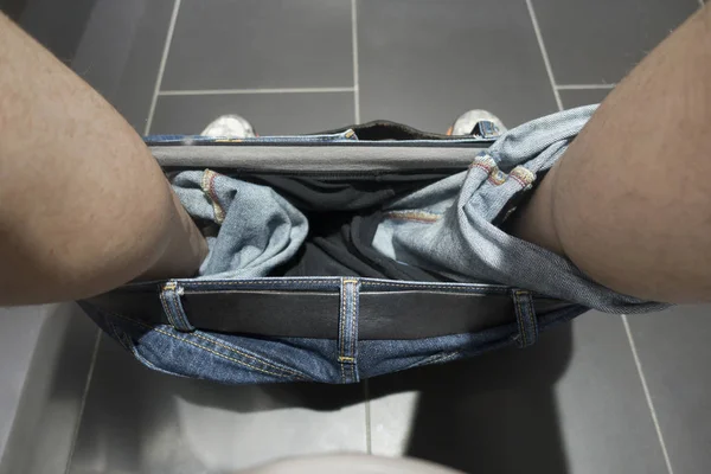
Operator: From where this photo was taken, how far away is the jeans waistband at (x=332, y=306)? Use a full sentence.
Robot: The jeans waistband at (x=332, y=306) appears at a camera distance of 44.5 centimeters.
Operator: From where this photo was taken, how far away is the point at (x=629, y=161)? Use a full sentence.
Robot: The point at (x=629, y=161) appears at a camera distance of 30.5 centimeters.
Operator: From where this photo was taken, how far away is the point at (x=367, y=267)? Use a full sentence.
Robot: The point at (x=367, y=267) appears at a camera distance of 52.1 centimeters.
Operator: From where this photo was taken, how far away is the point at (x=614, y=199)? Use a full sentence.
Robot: The point at (x=614, y=199) appears at a camera distance of 31.5 centimeters.
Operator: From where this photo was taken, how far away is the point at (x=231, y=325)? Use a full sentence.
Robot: The point at (x=231, y=325) appears at a camera distance of 47.1 centimeters.
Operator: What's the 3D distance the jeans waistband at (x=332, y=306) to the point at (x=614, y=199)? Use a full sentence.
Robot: The Euclidean distance from the jeans waistband at (x=332, y=306) to the point at (x=614, y=199) measures 21.2 centimeters.
